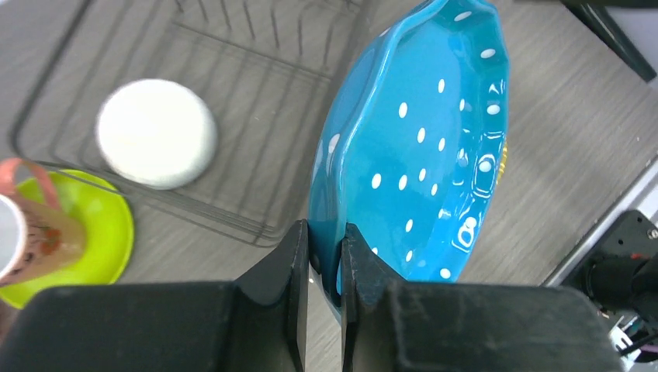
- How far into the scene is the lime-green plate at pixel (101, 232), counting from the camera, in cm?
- ~36.6cm
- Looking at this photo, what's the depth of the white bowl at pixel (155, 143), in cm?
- ~31.2cm
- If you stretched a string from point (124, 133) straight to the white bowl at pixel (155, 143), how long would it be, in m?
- ~0.027m
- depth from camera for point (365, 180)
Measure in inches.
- ~6.4in
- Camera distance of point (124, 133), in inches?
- ~12.0in
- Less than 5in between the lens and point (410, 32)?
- no
